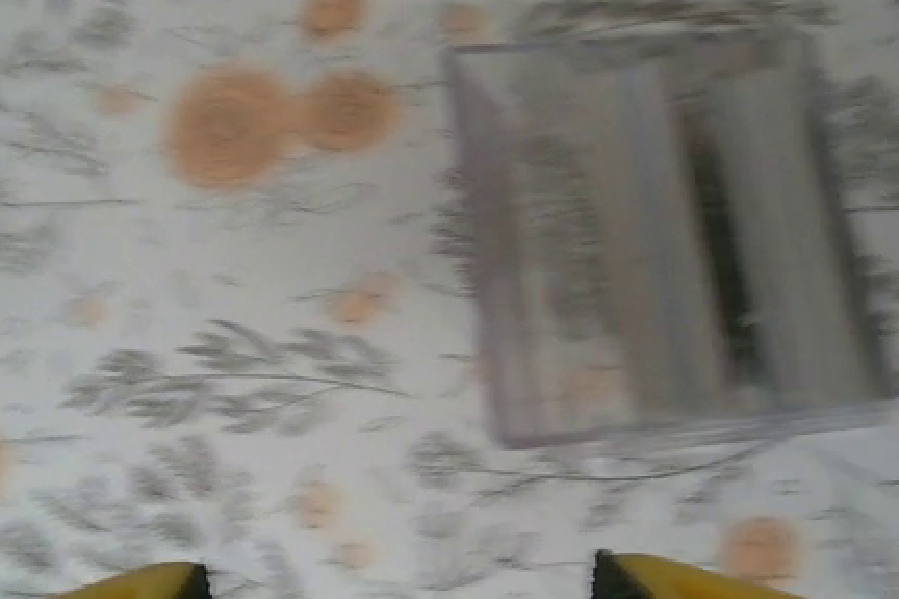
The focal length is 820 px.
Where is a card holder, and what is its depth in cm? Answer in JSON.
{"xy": [666, 281], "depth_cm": 25.2}
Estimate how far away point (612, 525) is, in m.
0.237
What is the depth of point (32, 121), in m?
0.289
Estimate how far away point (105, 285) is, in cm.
27.2
